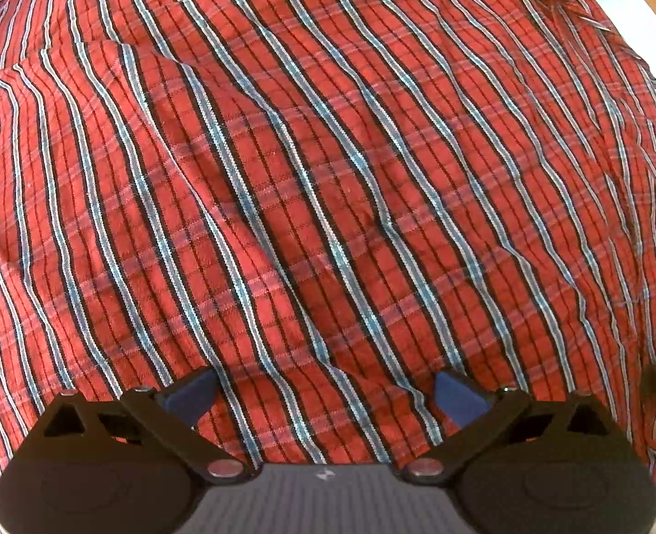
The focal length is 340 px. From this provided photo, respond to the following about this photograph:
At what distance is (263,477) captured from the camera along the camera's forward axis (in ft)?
0.173

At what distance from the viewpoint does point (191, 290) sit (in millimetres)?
137

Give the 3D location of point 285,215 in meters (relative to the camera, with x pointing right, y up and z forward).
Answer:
(-0.017, 0.022, 0.141)

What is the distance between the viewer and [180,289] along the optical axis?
0.450ft

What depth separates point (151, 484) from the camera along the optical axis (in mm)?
45

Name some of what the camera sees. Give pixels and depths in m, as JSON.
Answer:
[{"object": "shirt", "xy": [330, 181], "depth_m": 0.144}]

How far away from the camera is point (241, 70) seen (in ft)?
0.491

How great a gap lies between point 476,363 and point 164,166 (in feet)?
0.550

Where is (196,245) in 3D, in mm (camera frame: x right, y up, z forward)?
(-56, 9, 138)

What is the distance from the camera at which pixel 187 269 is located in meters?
0.138

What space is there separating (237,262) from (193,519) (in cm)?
10.8

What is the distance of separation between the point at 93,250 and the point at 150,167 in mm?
48

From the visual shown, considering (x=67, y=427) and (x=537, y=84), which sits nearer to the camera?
(x=67, y=427)

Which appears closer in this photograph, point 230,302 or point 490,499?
point 490,499

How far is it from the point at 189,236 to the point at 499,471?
13.7 cm

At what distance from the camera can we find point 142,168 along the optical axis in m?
0.138

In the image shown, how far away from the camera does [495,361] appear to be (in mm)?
141

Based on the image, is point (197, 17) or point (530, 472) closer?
point (530, 472)
